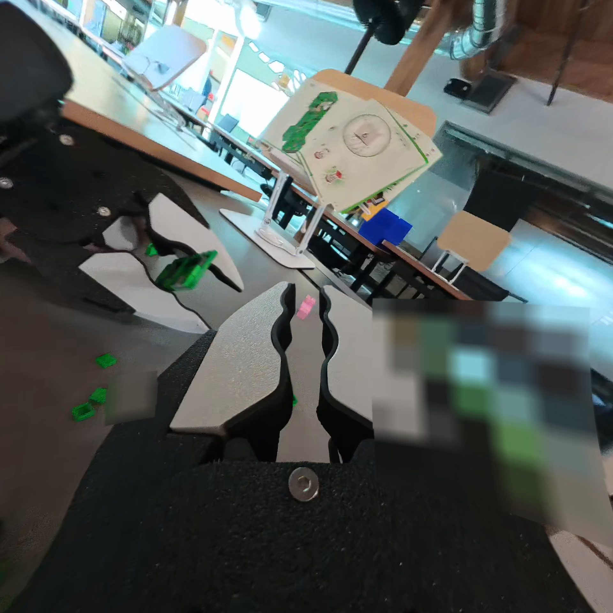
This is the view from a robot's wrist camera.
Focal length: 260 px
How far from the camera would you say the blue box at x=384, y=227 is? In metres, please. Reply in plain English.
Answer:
Relative to the camera, the blue box at x=384, y=227 sits at a depth of 1.780 m.
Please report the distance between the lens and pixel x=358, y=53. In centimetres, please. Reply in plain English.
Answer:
Looking through the camera, pixel x=358, y=53 is about 171.6 cm away.
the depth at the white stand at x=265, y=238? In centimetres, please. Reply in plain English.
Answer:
From the viewpoint of this photo, the white stand at x=265, y=238 is 58.3 cm away.
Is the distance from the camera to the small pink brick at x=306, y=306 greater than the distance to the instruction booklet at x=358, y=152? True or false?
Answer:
false
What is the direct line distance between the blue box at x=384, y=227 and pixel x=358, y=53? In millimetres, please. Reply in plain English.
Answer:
Taking depth into account, the blue box at x=384, y=227 and pixel x=358, y=53 are 1158 mm apart.
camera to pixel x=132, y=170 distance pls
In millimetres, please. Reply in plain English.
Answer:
The distance from the camera to pixel x=132, y=170 is 172 mm.
